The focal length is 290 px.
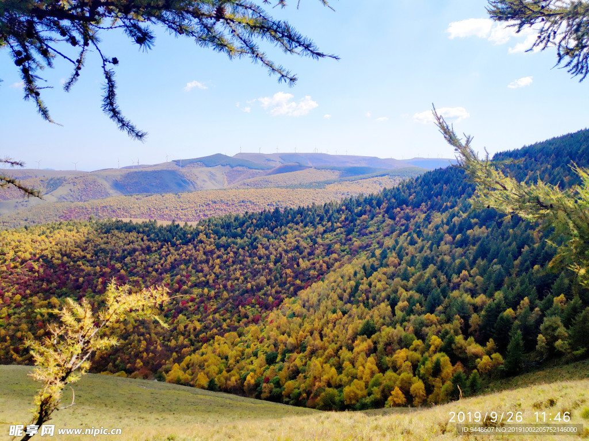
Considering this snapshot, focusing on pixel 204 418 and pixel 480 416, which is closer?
pixel 480 416

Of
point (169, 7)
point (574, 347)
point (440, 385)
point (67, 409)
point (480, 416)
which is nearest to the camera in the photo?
point (169, 7)

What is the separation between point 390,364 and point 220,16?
72.3m

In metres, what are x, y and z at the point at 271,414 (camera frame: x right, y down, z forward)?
(-3.21, 26.81, 40.59)

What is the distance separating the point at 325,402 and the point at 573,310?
47081 mm

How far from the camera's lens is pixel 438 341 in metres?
63.2

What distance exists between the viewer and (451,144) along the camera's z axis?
17.4m

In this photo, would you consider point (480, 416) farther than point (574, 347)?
No

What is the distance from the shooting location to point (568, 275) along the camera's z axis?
201 ft

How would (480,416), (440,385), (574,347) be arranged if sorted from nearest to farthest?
1. (480,416)
2. (574,347)
3. (440,385)

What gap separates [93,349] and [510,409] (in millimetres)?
19744

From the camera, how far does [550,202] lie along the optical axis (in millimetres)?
13961

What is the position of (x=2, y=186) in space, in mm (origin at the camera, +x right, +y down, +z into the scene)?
(-6002, -691, 6051)

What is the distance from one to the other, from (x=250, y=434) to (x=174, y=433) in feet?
16.1

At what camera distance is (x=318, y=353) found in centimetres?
7919

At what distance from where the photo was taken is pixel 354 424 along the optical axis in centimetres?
1900

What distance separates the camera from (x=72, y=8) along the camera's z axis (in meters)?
5.80

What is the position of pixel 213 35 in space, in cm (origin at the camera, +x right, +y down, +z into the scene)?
(-180, -409, 652)

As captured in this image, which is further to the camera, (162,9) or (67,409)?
(67,409)

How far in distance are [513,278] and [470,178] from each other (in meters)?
74.6

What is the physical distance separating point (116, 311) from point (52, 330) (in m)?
1.69

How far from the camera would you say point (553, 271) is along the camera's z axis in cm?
1497

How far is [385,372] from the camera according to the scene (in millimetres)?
65875
